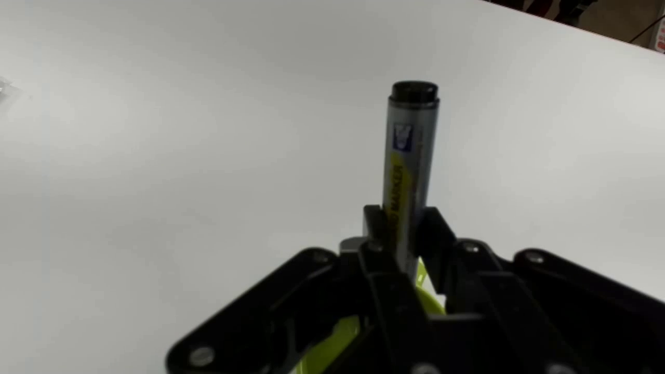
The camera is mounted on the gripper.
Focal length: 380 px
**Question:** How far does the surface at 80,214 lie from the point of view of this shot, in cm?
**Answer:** ~29.2cm

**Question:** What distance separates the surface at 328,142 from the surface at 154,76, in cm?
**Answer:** ~16.7cm

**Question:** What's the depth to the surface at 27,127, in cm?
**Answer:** ~31.2cm

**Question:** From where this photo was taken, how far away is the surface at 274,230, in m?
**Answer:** ~0.303m

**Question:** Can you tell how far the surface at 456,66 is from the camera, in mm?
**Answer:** ~381mm

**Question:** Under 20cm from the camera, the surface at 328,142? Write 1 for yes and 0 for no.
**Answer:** 0

